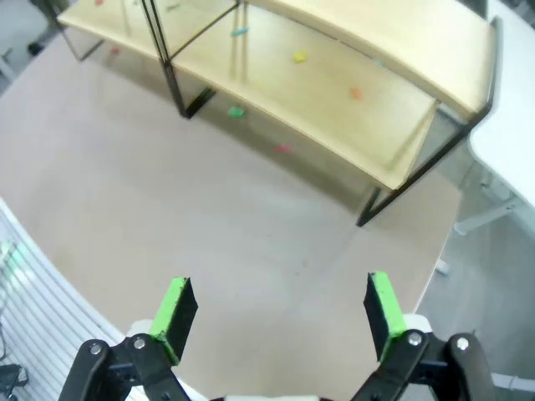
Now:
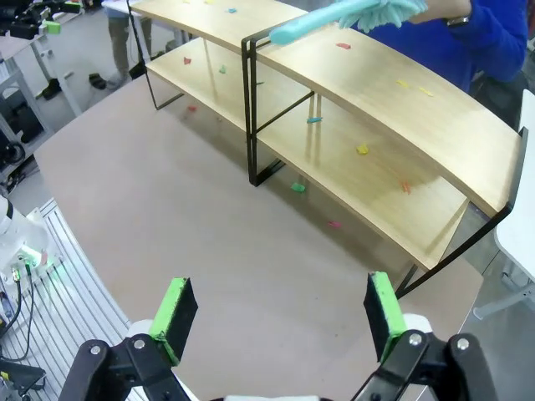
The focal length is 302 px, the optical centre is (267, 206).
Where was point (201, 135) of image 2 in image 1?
[126, 77]
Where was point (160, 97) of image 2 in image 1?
[82, 47]
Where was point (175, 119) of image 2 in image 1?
[99, 66]
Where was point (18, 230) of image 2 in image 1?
out of view
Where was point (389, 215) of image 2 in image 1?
[338, 129]
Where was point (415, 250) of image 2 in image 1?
[375, 169]
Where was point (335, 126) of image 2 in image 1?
[265, 36]
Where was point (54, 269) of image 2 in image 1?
[10, 256]
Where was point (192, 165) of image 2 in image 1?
[119, 111]
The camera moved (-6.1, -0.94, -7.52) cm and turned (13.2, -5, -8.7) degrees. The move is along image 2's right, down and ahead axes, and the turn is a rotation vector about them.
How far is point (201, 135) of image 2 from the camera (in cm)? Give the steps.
Same point in image 1: (126, 77)
Lens distortion: too large to triangulate
Estimated depth ≈ 77.0 cm
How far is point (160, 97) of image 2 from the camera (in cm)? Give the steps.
Same point in image 1: (82, 47)
Lens distortion: too large to triangulate
Estimated depth ≈ 85.8 cm
